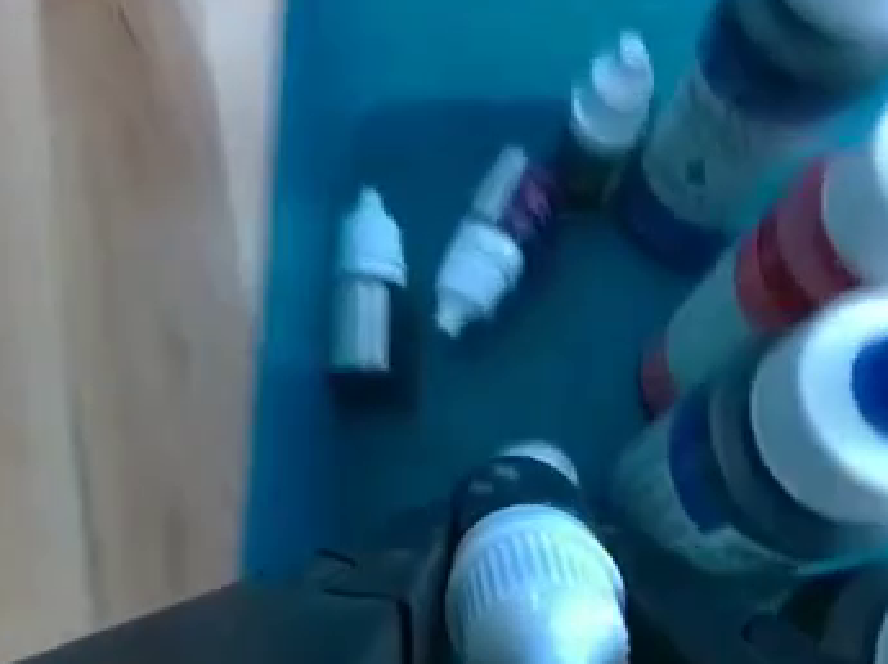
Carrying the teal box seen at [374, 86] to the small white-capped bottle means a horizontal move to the right in the frame.
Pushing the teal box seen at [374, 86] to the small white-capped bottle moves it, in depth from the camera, closer
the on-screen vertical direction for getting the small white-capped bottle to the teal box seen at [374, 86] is up
